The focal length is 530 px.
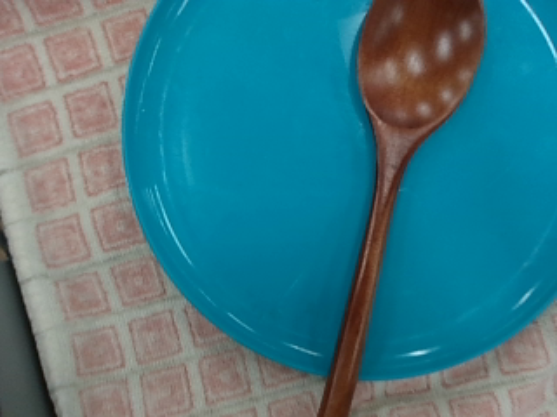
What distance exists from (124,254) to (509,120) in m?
0.15

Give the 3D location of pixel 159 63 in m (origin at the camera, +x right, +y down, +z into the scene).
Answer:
(-0.046, -0.052, 0.192)

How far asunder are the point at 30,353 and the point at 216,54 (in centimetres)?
13.4

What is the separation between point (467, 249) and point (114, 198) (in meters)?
0.13

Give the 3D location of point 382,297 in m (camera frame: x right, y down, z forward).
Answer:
(0.035, 0.034, 0.197)

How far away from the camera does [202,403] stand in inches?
7.97

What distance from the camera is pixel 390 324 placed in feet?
0.65

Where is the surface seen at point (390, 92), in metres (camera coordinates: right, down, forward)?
(0.036, -0.040, 0.184)

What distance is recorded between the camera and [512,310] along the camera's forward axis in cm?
19.5

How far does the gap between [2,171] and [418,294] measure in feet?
0.54

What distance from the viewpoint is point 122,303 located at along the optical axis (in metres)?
0.20

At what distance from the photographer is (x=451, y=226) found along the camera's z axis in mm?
197

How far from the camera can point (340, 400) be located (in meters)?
0.19

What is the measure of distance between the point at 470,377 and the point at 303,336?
66 mm

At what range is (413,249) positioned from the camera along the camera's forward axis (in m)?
0.20

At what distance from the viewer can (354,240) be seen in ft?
0.65

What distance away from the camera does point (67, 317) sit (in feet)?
0.67

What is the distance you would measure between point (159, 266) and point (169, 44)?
0.08m
